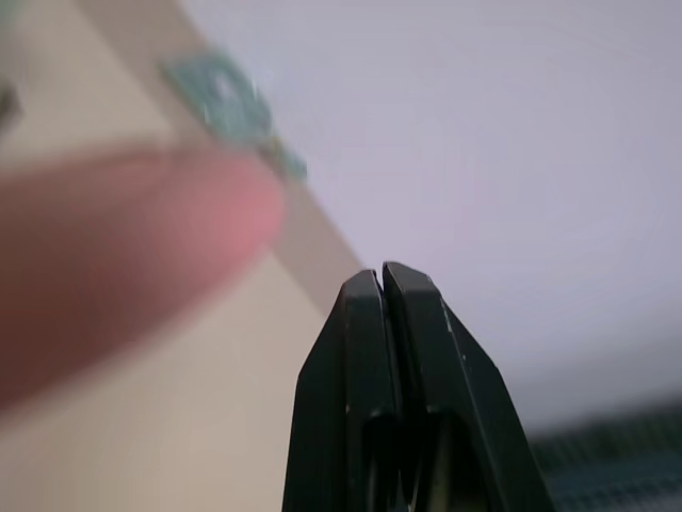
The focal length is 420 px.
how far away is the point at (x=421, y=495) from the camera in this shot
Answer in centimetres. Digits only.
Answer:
6.3
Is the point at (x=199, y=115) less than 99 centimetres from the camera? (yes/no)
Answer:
yes
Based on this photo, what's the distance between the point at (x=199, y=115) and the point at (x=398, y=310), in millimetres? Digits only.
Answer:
460
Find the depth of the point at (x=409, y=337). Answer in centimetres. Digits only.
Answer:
6.7
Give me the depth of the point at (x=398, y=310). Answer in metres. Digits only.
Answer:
0.075
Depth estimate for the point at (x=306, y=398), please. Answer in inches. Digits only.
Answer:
2.5
